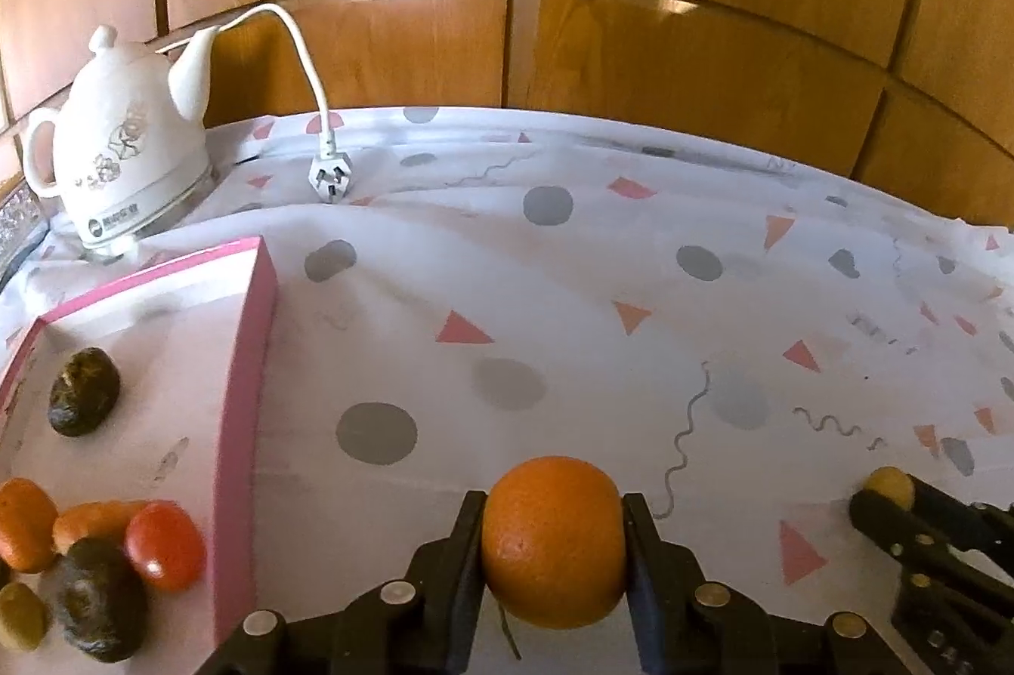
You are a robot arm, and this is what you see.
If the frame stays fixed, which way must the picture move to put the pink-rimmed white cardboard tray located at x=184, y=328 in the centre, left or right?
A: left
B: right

B

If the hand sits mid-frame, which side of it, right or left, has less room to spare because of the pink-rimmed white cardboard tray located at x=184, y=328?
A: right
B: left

B

